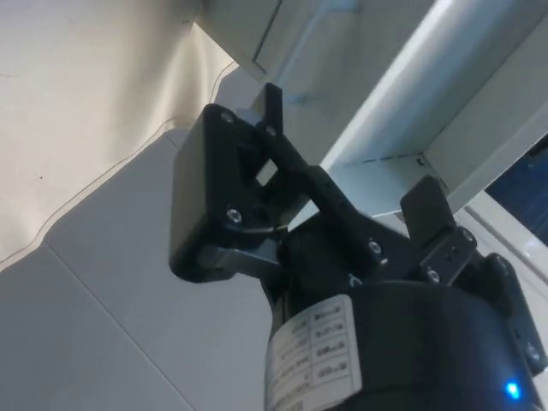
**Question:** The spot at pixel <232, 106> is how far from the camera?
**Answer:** roughly 1.4 m

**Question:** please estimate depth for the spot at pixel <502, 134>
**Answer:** roughly 0.4 m

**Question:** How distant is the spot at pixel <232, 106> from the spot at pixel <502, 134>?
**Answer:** roughly 1.0 m

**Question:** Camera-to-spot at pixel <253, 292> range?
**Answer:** roughly 1.3 m

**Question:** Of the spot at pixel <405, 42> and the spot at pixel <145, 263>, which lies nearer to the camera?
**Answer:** the spot at pixel <405, 42>

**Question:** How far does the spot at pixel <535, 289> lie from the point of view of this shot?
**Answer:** roughly 1.4 m

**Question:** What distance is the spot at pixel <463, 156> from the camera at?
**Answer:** roughly 0.5 m

